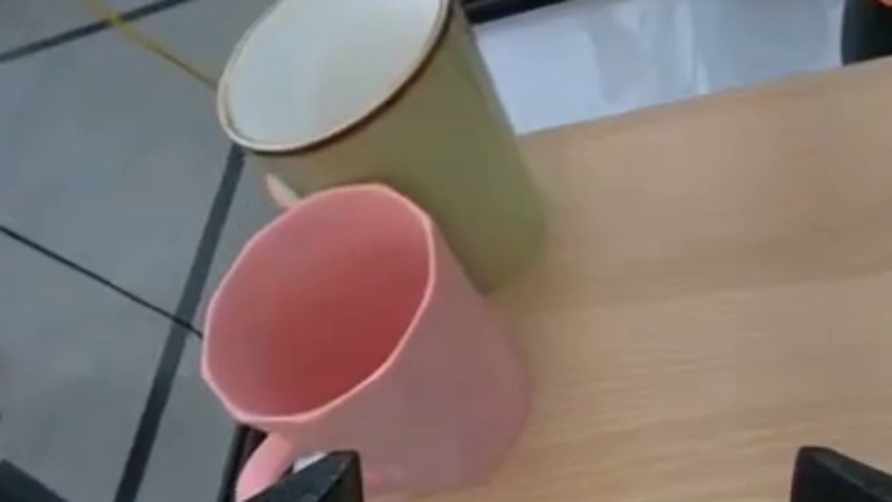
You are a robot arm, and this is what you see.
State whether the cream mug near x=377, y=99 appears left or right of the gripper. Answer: Left
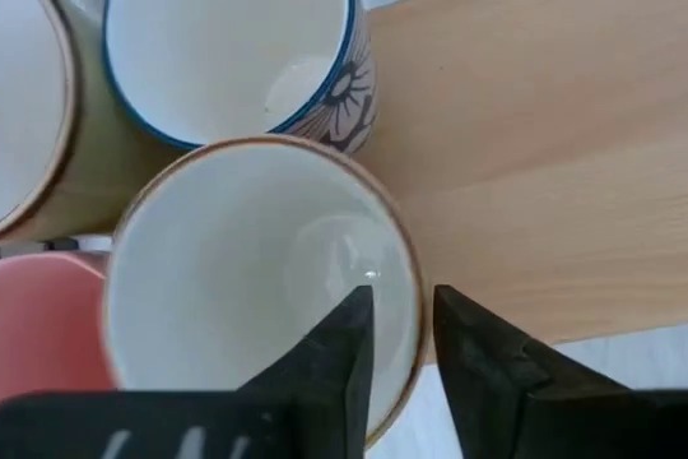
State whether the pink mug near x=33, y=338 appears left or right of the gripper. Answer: Left
